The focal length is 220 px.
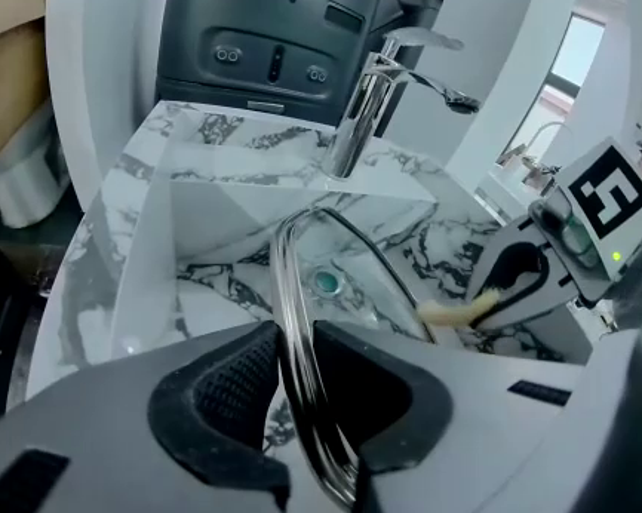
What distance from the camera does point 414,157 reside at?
0.372 metres

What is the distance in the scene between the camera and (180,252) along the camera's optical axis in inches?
9.75

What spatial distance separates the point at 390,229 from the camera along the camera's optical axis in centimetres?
37.0

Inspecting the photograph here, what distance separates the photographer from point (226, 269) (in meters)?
0.290

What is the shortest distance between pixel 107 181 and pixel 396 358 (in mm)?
171

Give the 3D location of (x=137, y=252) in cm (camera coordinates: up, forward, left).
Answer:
(-0.2, 9.0, 9.1)

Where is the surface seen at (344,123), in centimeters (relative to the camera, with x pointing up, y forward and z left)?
(15.3, 23.2, -3.1)

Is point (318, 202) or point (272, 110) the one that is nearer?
point (318, 202)

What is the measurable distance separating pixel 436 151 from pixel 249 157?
0.472 m

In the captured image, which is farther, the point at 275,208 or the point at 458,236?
the point at 458,236

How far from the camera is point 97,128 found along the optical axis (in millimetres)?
324

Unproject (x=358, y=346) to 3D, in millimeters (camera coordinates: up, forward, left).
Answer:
(-37, 93, -16)

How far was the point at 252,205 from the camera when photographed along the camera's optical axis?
22.9 centimetres

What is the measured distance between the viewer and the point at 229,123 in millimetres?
216

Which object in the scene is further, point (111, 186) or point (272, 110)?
point (272, 110)

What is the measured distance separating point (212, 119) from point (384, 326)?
13.84 inches

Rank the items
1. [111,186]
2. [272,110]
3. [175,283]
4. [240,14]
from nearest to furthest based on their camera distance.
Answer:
[111,186]
[175,283]
[240,14]
[272,110]

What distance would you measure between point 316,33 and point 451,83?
36.0cm

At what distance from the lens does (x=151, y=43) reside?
418 mm

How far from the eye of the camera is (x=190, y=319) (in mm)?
230

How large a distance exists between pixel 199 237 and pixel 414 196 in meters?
0.315

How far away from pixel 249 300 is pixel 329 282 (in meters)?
0.121

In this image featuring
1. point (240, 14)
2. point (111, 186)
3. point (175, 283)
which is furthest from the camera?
point (240, 14)
